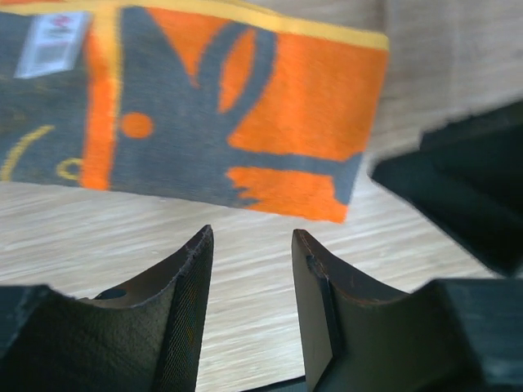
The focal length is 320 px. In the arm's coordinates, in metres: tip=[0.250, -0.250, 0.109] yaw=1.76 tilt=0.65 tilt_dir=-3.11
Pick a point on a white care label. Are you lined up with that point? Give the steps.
White care label: at (57, 34)
Going straight down, the gripper lands at: (243, 196)
Error right in the image ≈ -0.106 m
Error up in the image ≈ 0.101 m
Image right, in the arm's axes = (cos(yaw), sin(yaw)) = (cos(1.76), sin(1.76)) = (-0.188, 0.982)
Image up, in the arm's axes = (-sin(yaw), cos(yaw)) = (-0.982, -0.188)
Move = error right * image right + error up * image up = -0.106 * (-0.188, 0.982) + 0.101 * (-0.982, -0.188) = (-0.079, -0.123) m
Goal = tip + move = (0.250, -0.250) + (-0.079, -0.123) = (0.171, -0.373) m
Distance to move = sqrt((-0.079)^2 + (-0.123)^2) = 0.146 m
Lined up (within 0.02 m)? 0.146 >= 0.02, so no
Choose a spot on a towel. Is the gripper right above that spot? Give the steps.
Towel: at (237, 104)
Going straight down, the gripper lands at: (243, 196)
Error right in the image ≈ -0.003 m
Error up in the image ≈ 0.063 m
Image right, in the arm's axes = (cos(yaw), sin(yaw)) = (cos(1.76), sin(1.76)) = (-0.188, 0.982)
Image up, in the arm's axes = (-sin(yaw), cos(yaw)) = (-0.982, -0.188)
Move = error right * image right + error up * image up = -0.003 * (-0.188, 0.982) + 0.063 * (-0.982, -0.188) = (-0.061, -0.015) m
Goal = tip + move = (0.250, -0.250) + (-0.061, -0.015) = (0.189, -0.265) m
Distance to move = sqrt((-0.061)^2 + (-0.015)^2) = 0.063 m
Lined up (within 0.02 m)? 0.063 >= 0.02, so no
